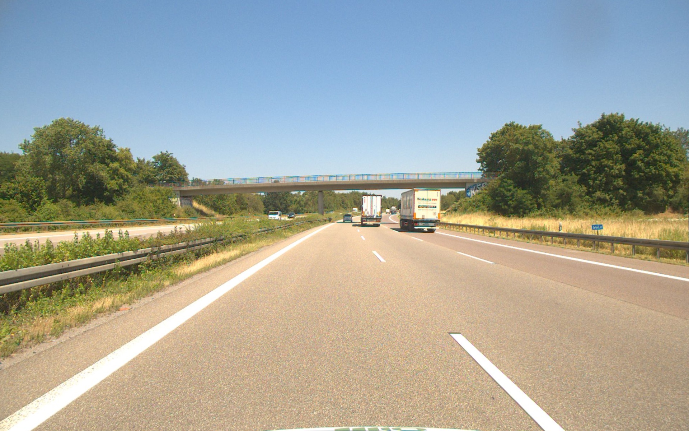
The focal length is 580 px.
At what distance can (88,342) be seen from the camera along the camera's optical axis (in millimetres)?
6822

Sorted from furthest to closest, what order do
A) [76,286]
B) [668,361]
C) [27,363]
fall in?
[76,286]
[668,361]
[27,363]

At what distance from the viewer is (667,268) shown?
18.0 m

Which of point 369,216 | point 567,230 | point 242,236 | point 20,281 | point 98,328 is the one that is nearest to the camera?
point 98,328

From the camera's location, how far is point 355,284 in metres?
12.8

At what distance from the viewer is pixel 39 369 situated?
5.64 metres

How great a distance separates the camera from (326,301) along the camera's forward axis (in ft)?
33.8

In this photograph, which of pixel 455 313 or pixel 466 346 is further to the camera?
pixel 455 313

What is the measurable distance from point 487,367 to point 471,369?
16cm

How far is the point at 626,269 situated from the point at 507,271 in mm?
4074

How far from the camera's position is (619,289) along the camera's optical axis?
12528mm

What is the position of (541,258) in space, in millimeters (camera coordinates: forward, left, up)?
(21684, -7162, -1660)

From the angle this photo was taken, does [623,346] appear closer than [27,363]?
No

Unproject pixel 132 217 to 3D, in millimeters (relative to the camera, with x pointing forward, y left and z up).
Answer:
(70111, 26267, -576)

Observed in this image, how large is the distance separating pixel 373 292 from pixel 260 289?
2.28 metres

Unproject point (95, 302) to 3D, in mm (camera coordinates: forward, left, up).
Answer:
(9912, 4356, -1475)

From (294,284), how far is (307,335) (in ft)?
17.5

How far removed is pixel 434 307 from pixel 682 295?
19.1 feet

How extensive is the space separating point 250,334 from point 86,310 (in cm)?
303

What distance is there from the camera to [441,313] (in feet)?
30.0

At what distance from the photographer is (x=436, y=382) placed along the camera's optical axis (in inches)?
211

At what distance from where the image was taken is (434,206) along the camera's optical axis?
54.2m

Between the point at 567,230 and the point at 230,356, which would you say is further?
the point at 567,230
